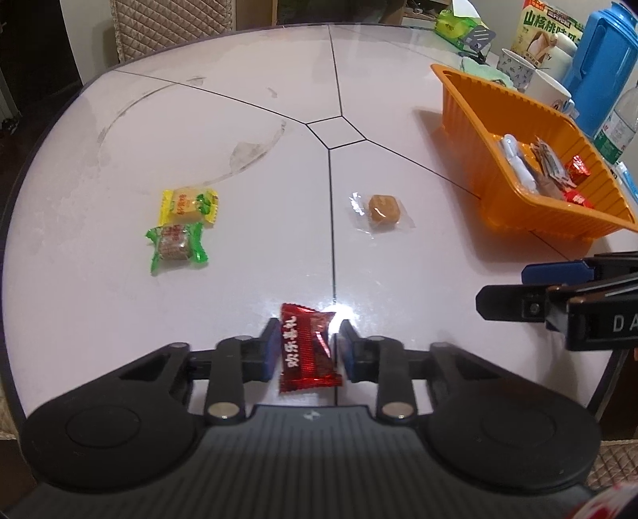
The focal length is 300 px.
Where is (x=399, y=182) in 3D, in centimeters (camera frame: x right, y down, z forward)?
(7.7, -6.1, 24.7)

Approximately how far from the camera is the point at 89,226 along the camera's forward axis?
0.196m

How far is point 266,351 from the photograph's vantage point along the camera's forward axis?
105 millimetres

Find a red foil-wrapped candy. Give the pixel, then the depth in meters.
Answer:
[308,353], 0.147 meters

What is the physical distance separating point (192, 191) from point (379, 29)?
23.42 inches

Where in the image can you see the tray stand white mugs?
[548, 86]

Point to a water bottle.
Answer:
(617,123)

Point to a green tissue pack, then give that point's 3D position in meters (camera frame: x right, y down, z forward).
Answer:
(455, 24), at (0.355, -0.565, 0.508)

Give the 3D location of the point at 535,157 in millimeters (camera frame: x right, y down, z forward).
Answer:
(312, -133, 311)

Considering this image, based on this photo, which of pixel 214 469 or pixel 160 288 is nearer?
pixel 214 469

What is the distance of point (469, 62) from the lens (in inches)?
16.72

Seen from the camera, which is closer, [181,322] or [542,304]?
[542,304]

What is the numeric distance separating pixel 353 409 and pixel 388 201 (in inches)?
6.97

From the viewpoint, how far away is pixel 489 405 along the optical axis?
54mm

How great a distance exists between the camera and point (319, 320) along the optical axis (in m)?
0.158

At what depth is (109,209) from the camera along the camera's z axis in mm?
207

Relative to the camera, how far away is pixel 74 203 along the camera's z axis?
207 mm

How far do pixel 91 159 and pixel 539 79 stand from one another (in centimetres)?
66.2

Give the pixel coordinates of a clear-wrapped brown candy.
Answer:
[382, 208]

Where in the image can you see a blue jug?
[606,60]

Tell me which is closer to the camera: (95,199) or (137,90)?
(95,199)

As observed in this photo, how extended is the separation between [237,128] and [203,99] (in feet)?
0.264

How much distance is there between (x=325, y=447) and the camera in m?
0.049
